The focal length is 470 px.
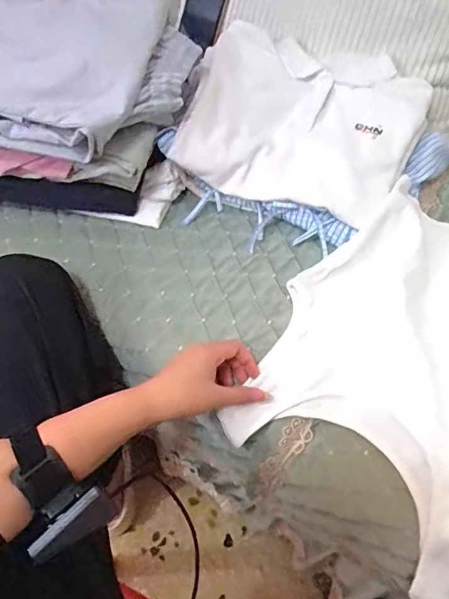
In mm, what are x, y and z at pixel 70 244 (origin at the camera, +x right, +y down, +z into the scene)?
(-208, -74, 637)

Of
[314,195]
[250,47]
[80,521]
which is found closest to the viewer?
[80,521]

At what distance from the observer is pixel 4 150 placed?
0.62m

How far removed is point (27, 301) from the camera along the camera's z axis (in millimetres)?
531

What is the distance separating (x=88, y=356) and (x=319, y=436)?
0.29 metres

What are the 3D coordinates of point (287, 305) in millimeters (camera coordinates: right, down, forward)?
(76, 7, 569)

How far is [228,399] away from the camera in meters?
0.47

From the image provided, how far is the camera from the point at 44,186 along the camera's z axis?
2.185 ft

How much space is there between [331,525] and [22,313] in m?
0.41

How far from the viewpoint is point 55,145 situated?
58.9cm

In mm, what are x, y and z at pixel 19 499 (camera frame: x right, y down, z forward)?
(-157, 153, 361)

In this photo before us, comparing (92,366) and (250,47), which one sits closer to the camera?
(92,366)

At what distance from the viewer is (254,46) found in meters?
0.72

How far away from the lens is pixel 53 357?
56.0 centimetres

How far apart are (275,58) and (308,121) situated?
115mm

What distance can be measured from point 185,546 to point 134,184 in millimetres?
607

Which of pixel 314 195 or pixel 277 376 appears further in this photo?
pixel 314 195

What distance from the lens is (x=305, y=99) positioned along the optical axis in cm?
71.2

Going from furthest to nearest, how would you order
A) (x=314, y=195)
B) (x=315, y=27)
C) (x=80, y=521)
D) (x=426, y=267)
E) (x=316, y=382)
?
(x=315, y=27) → (x=314, y=195) → (x=426, y=267) → (x=316, y=382) → (x=80, y=521)

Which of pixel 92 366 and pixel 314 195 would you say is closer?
pixel 92 366

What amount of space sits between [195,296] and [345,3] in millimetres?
574

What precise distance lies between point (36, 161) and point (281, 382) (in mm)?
433

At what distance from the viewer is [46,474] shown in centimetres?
37.0
